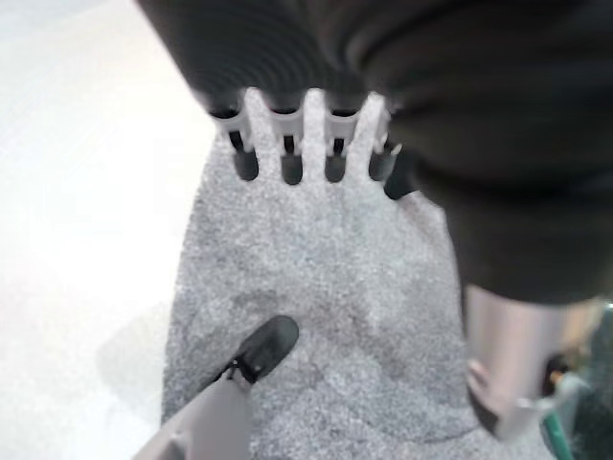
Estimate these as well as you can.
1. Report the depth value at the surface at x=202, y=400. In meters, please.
~0.293 meters
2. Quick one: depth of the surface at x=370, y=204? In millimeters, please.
~644 millimeters
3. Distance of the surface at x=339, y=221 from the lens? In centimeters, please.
~62.2 centimeters
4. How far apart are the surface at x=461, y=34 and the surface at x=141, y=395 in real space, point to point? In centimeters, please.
~62.8 centimeters
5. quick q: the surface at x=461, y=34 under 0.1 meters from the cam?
yes
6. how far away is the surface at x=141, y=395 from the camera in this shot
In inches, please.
~19.7 inches
